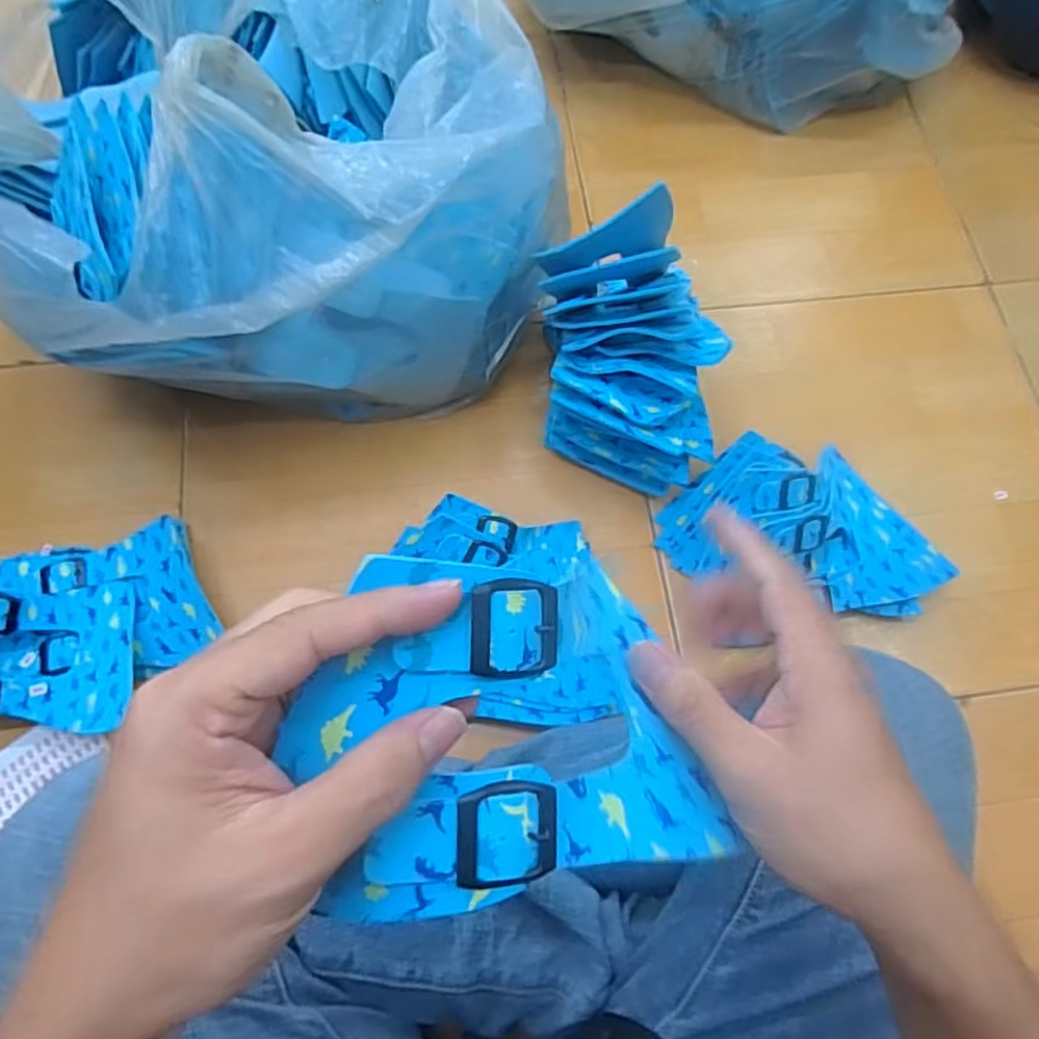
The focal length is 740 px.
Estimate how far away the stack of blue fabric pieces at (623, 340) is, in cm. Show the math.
Opposite edges: (654, 185), (664, 496)
True size ≈ 25.2 cm
Size in pixels = √((664 - 654)² + (496 - 185)²) = 311 px
Distance from the camera = focal length · true size / size in pixels = 740 · 25.2 / 311 = 60.0 cm
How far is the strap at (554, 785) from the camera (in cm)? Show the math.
Opposite edges: (271, 753), (691, 753)
True size ≈ 13.5 cm
Size in pixels = 691 - 271 = 420 px
Distance from the camera = focal length · true size / size in pixels = 740 · 13.5 / 420 = 23.8 cm
